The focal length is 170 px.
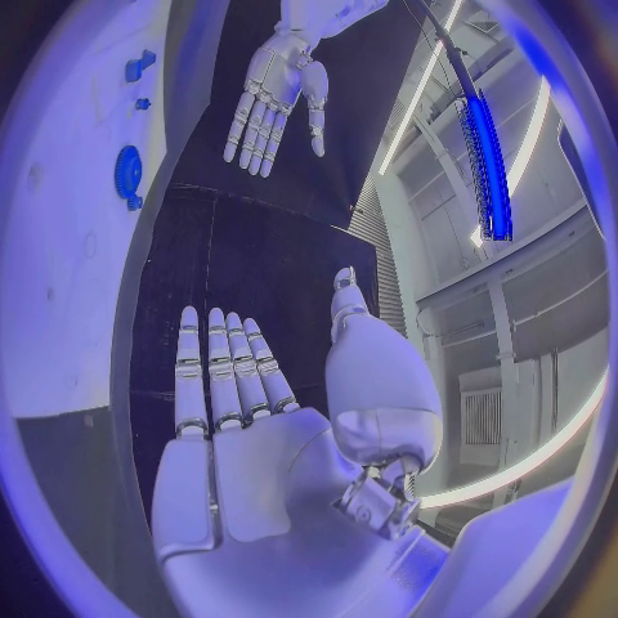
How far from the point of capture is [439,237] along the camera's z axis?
74.90 inches

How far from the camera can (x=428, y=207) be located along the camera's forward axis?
79.67 inches

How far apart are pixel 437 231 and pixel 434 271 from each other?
0.467m

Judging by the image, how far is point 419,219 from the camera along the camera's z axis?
2.215 m

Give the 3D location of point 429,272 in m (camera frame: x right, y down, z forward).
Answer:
(1.732, -0.394, 1.996)

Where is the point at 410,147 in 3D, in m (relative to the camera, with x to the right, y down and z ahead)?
(1.714, -2.067, 2.010)

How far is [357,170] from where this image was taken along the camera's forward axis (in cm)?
97.8

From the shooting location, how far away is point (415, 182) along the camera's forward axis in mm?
2146

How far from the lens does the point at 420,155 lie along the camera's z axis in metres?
1.940

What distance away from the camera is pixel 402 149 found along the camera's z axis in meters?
2.147

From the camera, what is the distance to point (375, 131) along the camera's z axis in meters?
0.807

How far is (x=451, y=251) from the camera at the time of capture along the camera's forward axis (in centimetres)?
174.4

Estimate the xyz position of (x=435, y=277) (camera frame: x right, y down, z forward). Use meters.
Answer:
(1.823, -0.338, 1.964)
